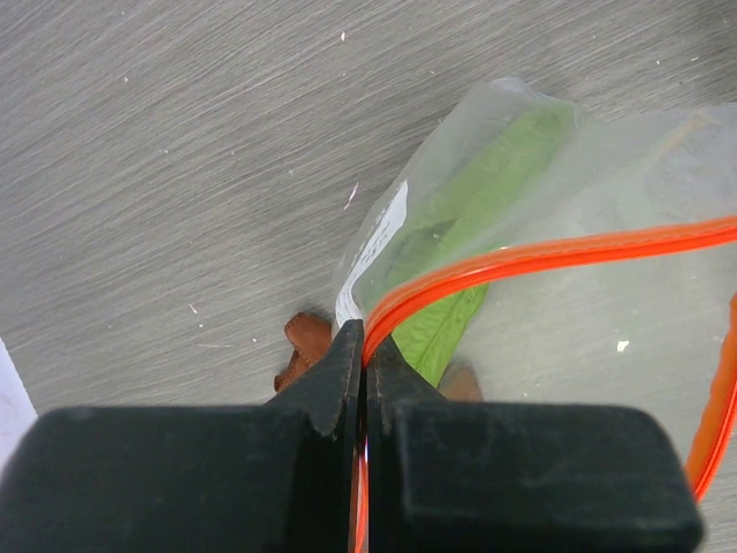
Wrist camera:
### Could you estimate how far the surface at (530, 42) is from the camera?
0.320 metres

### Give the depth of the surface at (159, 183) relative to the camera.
0.409 metres

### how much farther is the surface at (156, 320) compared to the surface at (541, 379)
0.075 metres

